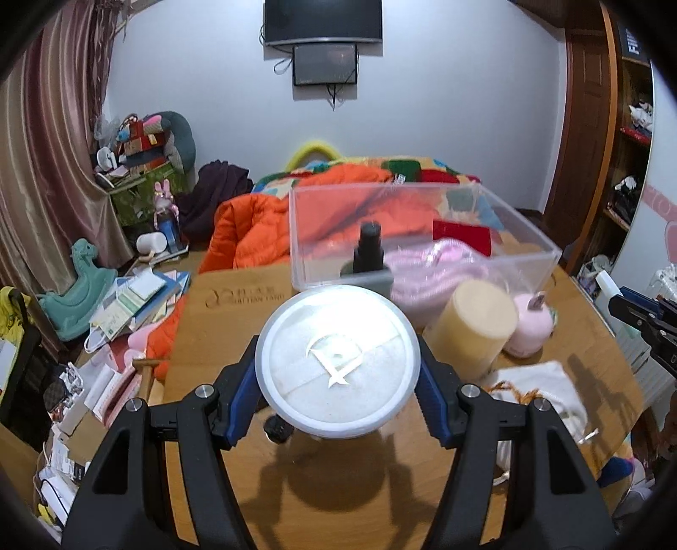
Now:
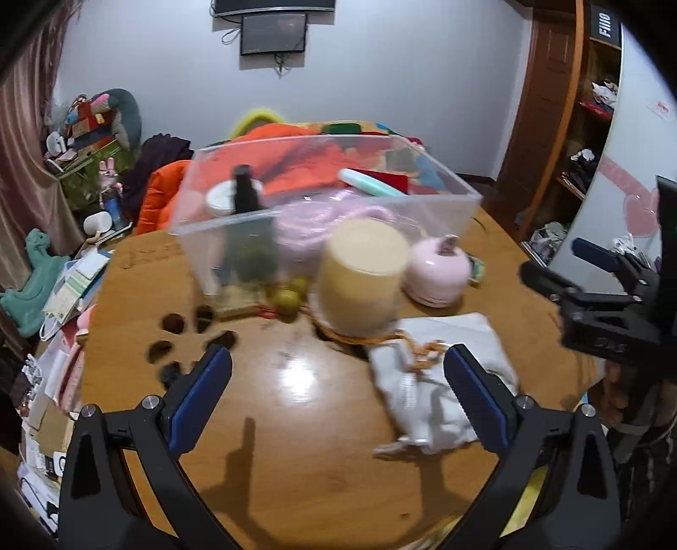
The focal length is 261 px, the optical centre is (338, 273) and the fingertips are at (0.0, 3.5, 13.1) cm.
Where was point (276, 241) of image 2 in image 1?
[391, 296]
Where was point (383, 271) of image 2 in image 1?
[500, 334]
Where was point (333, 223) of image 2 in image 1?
[438, 278]
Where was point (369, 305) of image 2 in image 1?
[481, 360]
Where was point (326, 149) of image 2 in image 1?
[401, 193]
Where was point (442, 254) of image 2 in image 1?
[531, 309]
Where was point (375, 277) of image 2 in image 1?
[495, 339]
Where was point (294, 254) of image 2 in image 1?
[404, 308]
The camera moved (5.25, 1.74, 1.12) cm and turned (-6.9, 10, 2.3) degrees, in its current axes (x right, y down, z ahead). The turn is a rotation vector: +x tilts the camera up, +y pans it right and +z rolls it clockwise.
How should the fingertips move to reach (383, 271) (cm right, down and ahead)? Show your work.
Same point in image 1: (500, 334)
Lens distortion: too large to triangulate
Estimated depth ≈ 14.6 cm
Right of the camera = (x - centre x) × depth / focal length = (383 - 338) × 14.6 / 261 = 2.5 cm
Down from the camera = (y - centre y) × depth / focal length = (271 - 273) × 14.6 / 261 = -0.1 cm
Offset = (right, down, depth) - fingertips = (2.5, -0.1, 14.6) - (0.0, 3.5, 13.1) = (2.5, -3.6, 1.5) cm
Is that point where the fingertips would close? no
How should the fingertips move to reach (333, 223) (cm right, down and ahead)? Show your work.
Same point in image 1: (438, 278)
Lens distortion: too large to triangulate
Estimated depth ≈ 18.4 cm
Right of the camera = (x - centre x) × depth / focal length = (333 - 338) × 18.4 / 261 = -0.4 cm
Down from the camera = (y - centre y) × depth / focal length = (223 - 273) × 18.4 / 261 = -3.5 cm
Offset = (right, down, depth) - fingertips = (-0.4, -3.5, 18.4) - (0.0, 3.5, 13.1) = (-0.4, -7.0, 5.3) cm
Is that point where the fingertips would close? no
